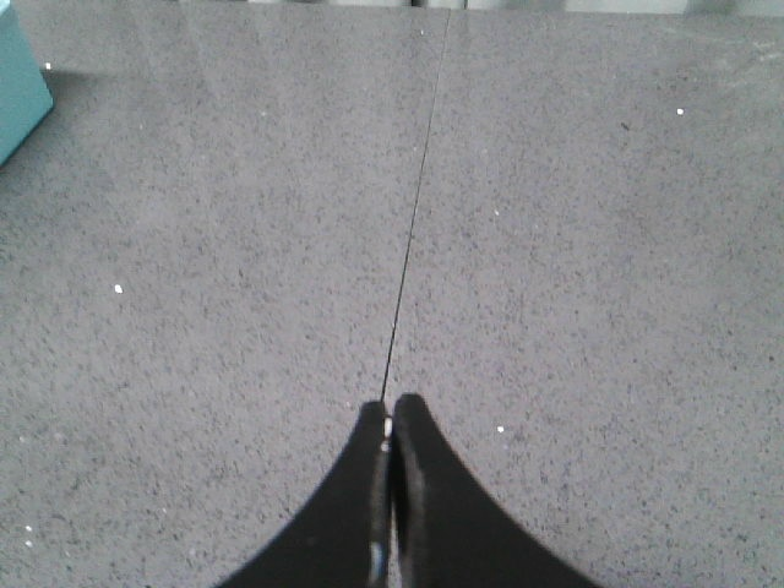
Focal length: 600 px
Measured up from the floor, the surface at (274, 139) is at 0.0 cm.
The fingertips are 22.8 cm off the floor.
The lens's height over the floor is 34.0 cm.
